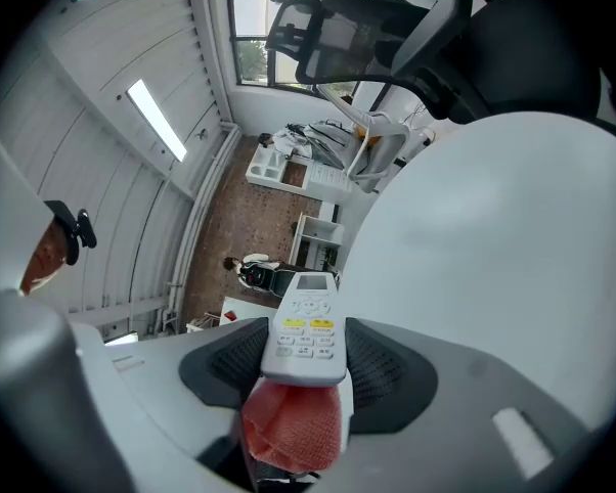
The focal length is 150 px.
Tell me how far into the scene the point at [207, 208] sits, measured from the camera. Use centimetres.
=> It's about 261.7 cm away.
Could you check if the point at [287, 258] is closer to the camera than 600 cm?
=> yes
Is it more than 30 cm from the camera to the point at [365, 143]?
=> yes
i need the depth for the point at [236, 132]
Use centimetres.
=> Its depth is about 278.7 cm.
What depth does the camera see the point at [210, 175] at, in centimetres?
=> 245.6 cm, roughly.
